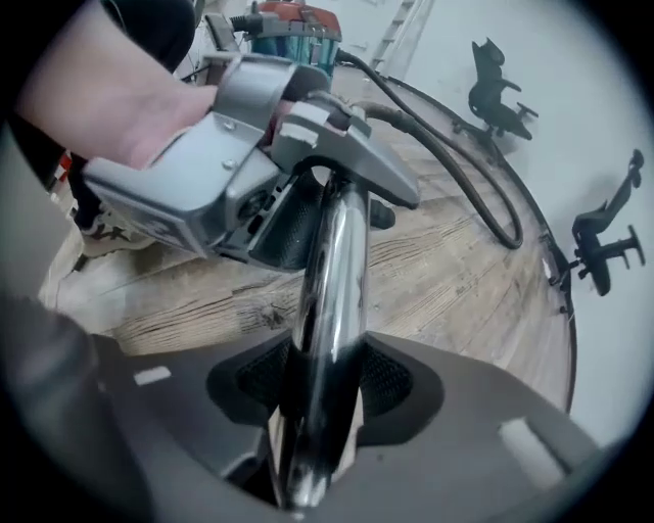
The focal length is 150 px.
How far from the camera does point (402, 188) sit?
0.11 m

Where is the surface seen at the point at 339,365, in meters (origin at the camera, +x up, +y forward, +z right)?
(-0.053, 0.066, 0.007)

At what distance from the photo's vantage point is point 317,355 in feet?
0.22

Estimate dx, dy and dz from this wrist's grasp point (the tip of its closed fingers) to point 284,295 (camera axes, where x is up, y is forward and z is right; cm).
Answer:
(-1.8, 15.8, -6.5)

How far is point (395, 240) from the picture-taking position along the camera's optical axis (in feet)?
1.12

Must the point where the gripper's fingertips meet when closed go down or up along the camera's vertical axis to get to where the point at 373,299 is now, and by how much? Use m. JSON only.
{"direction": "down", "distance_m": 0.031}

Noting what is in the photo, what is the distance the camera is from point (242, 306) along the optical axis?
24.7cm

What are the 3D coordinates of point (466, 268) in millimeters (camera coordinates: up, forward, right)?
(-34, 340, 393)

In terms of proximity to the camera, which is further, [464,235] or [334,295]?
[464,235]

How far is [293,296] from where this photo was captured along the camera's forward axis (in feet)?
0.87

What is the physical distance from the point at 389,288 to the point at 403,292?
0.03 meters

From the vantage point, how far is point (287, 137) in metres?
0.09

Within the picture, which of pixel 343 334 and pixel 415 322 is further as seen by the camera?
pixel 415 322

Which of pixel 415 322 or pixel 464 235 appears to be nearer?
pixel 415 322

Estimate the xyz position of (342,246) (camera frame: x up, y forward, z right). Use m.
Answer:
(0.005, 0.088, 0.010)

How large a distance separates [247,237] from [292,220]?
0.04 m

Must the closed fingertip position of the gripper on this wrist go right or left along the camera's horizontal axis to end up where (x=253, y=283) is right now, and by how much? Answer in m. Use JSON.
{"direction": "left", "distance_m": 0.123}

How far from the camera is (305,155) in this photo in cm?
10.3

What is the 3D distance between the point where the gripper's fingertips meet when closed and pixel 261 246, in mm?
72

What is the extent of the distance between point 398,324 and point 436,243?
0.795ft

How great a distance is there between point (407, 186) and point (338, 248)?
84 millimetres

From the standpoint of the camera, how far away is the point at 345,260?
0.09m

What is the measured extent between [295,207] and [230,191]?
0.06 meters

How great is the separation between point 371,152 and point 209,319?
0.33 metres

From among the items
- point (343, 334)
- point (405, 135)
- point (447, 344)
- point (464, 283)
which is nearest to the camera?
point (343, 334)

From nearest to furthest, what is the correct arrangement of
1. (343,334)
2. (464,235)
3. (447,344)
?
(343,334)
(447,344)
(464,235)

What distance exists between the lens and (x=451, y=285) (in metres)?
0.31
